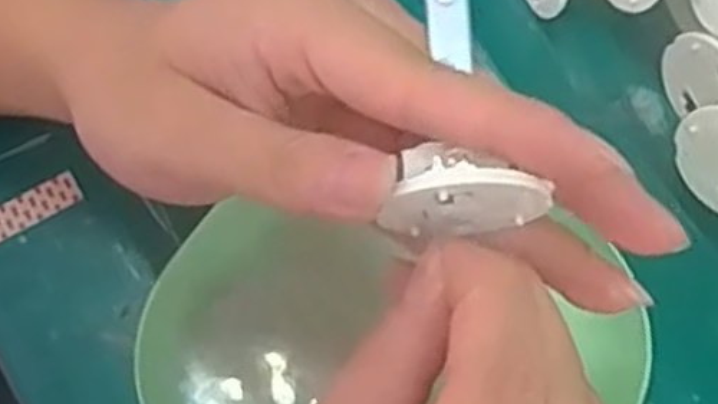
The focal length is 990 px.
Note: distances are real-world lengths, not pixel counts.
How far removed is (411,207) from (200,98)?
55mm

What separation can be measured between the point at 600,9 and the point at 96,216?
0.20m

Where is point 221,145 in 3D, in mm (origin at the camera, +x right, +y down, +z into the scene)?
(-31, -13, 222)

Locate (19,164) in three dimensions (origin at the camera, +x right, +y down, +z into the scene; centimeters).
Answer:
(-12.4, -1.4, 35.2)

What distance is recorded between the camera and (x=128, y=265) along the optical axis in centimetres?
34.1

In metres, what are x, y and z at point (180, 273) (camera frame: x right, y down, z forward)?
(-0.060, 0.024, 0.326)

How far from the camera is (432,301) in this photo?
21.4cm

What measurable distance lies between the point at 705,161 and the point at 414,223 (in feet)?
0.46

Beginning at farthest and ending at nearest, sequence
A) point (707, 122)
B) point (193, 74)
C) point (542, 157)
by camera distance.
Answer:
1. point (707, 122)
2. point (193, 74)
3. point (542, 157)

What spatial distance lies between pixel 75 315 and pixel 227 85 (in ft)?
0.47

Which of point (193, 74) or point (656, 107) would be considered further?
point (656, 107)

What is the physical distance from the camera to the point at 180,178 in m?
0.23

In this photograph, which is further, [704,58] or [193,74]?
[704,58]

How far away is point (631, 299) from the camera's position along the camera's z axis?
226 millimetres

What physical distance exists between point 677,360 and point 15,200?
0.775ft

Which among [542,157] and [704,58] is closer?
[542,157]

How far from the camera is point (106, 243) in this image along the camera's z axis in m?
0.34

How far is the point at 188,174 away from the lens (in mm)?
232

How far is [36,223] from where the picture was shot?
34.7 centimetres

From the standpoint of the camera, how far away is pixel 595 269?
227 millimetres

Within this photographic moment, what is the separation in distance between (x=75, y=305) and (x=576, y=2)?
210mm

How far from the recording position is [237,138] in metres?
0.22

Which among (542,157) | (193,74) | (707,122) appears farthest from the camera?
(707,122)
